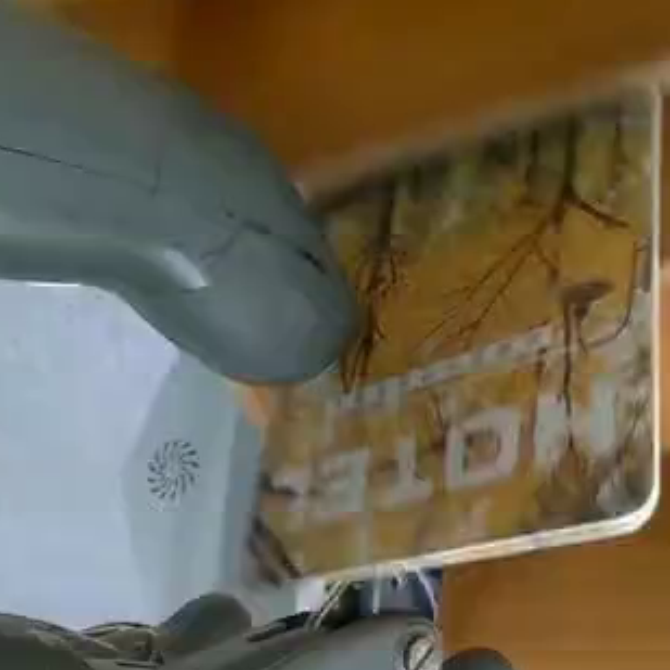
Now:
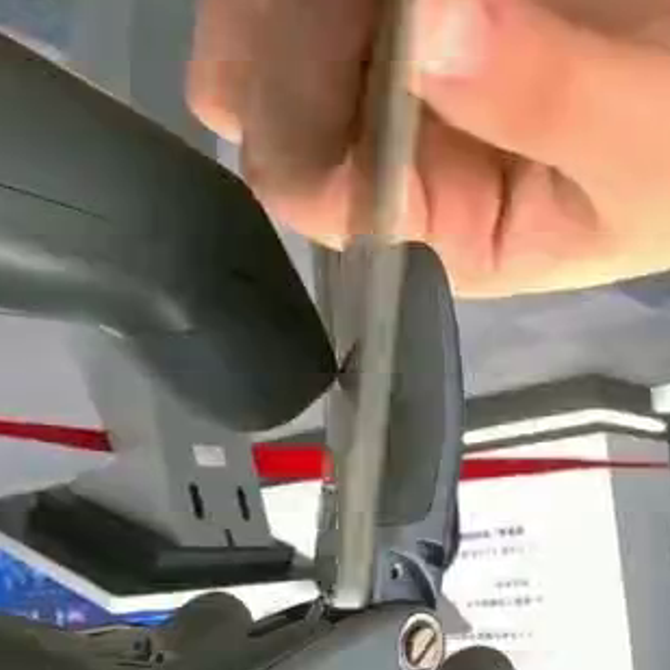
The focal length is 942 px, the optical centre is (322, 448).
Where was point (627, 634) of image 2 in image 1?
out of view
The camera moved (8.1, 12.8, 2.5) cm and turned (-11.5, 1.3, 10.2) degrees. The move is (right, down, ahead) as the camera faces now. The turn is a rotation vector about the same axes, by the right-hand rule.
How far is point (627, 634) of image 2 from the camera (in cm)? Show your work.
In image 1: out of view, so can't triangulate
Depth by eye ≈ 519.0 cm
